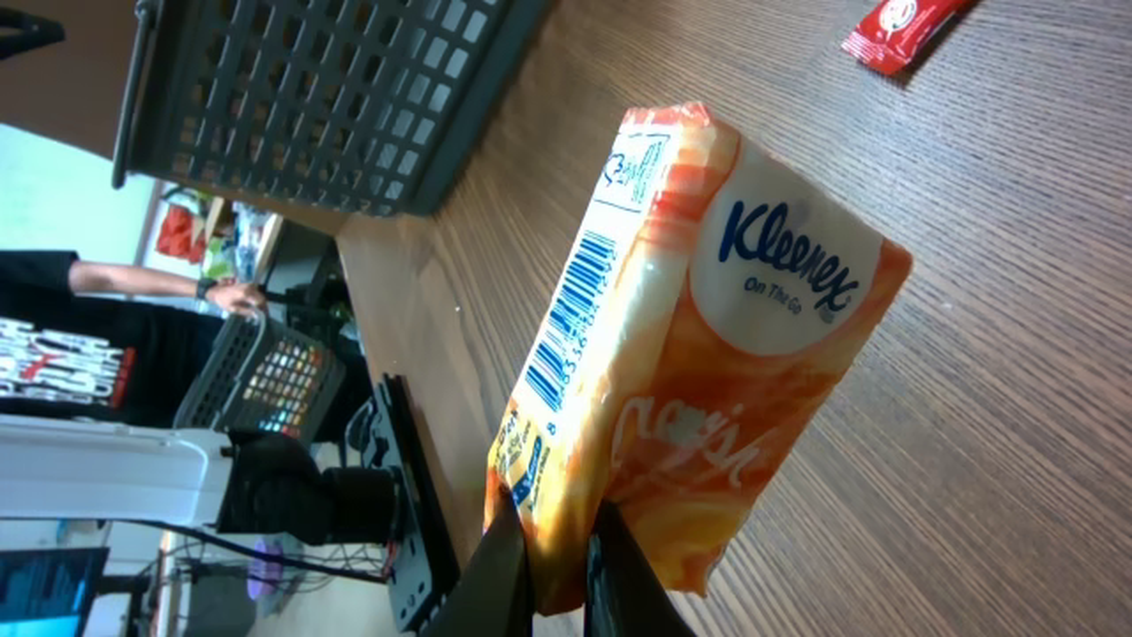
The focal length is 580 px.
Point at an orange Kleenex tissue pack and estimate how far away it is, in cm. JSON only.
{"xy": [729, 283], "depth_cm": 7.6}
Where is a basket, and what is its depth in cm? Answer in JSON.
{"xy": [315, 105], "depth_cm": 49.6}
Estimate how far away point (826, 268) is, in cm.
8.0
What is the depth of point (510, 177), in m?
0.51
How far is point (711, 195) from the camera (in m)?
0.07
